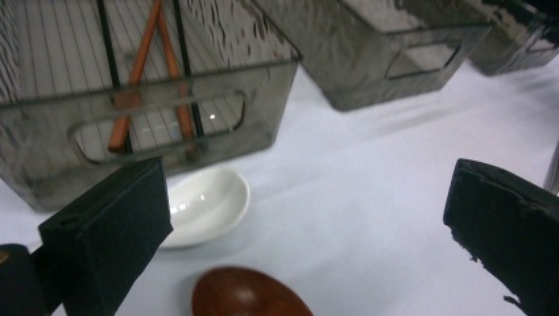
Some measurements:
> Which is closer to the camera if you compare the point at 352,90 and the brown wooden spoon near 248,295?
The brown wooden spoon near 248,295
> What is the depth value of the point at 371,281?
~168 mm
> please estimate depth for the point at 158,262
~150 mm
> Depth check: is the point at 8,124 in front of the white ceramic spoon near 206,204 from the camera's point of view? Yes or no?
Yes
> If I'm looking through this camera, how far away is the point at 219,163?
~194 mm
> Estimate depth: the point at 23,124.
~108 mm
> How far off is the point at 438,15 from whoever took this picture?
~299 mm
